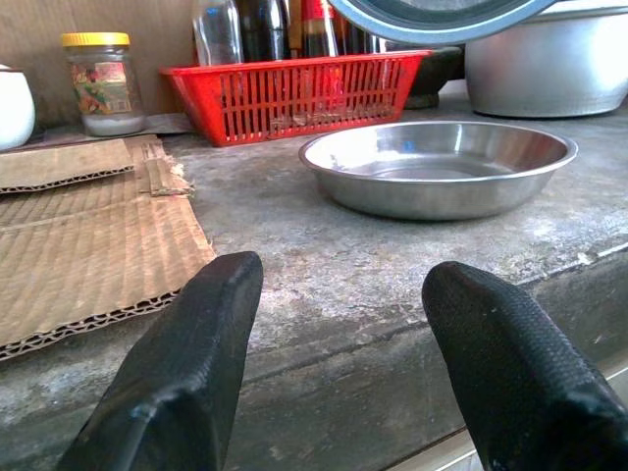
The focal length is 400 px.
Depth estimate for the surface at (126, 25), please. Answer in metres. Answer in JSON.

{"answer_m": 0.540}

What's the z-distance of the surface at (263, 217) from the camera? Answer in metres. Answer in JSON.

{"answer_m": 0.244}

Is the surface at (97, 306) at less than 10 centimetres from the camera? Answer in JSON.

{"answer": false}

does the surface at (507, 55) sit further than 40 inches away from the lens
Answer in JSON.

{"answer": false}

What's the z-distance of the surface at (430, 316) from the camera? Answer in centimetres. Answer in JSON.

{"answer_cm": 10.4}

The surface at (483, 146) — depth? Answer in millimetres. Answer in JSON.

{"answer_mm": 298}

